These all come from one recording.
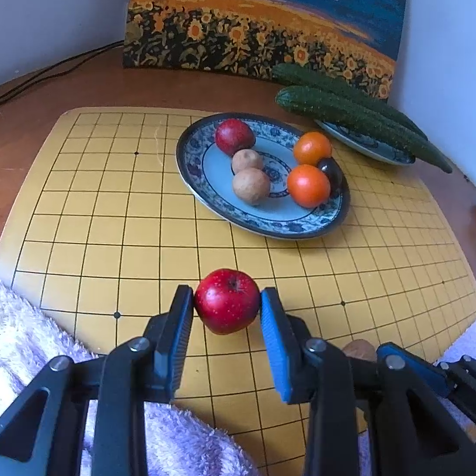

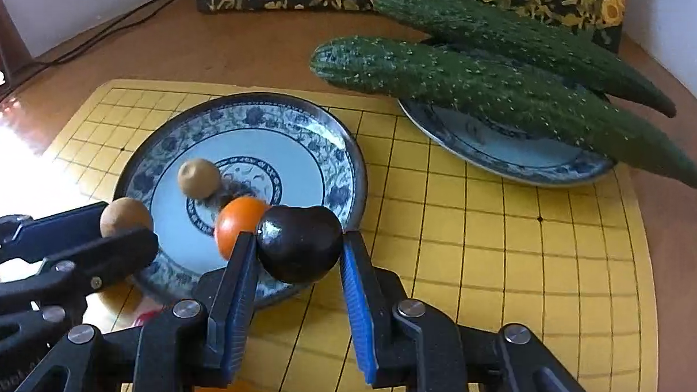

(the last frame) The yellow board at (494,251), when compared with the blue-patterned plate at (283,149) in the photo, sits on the right.
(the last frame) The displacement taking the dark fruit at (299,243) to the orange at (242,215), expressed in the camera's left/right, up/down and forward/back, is 26 mm to the left, 0 mm up and 46 mm forward.
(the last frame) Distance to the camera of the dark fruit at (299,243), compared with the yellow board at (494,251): closer.
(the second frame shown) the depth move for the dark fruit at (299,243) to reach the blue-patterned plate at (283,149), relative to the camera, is farther
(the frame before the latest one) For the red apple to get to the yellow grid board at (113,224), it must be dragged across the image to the left.
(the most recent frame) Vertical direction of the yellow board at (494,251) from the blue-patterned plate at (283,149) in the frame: down
